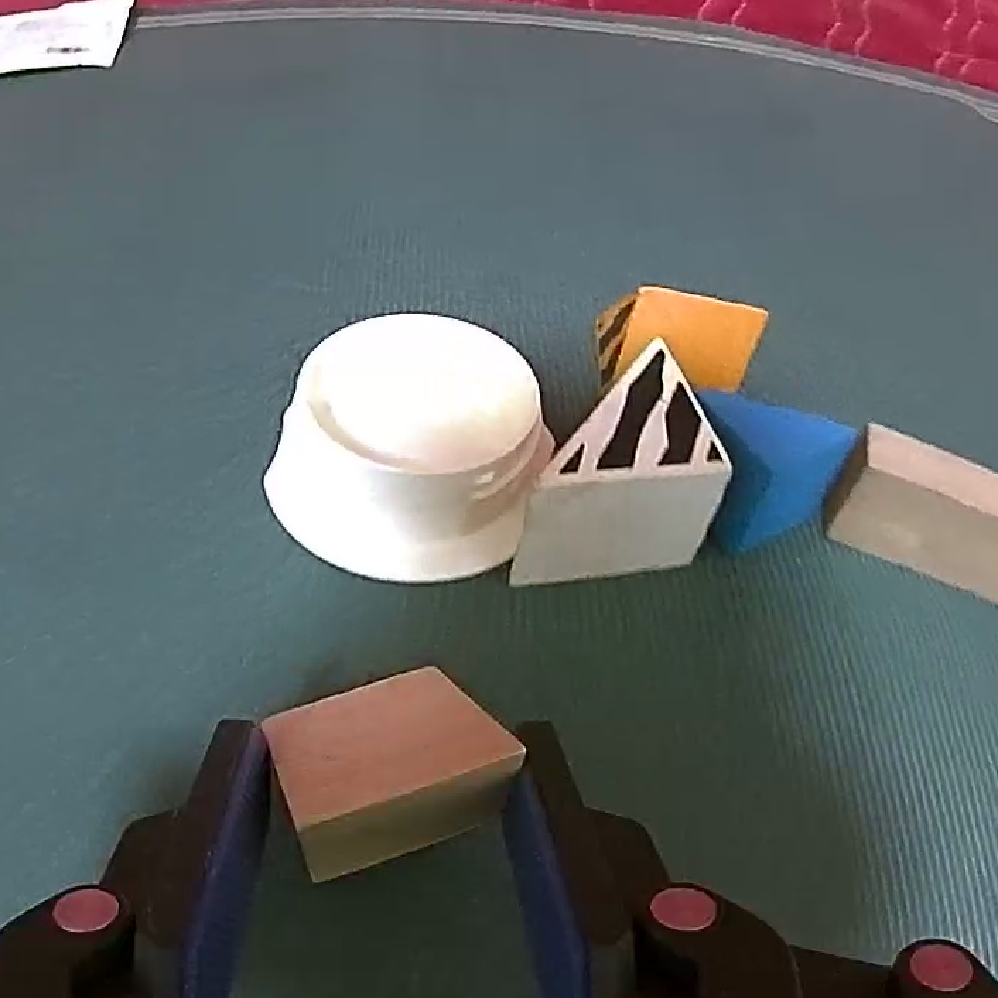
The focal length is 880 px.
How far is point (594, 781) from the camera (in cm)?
14.6
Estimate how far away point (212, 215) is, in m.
0.268
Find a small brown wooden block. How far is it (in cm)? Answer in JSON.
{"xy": [399, 764], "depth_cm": 11.0}
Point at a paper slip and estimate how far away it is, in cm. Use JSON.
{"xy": [77, 30], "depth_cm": 39.3}
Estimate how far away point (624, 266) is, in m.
0.255
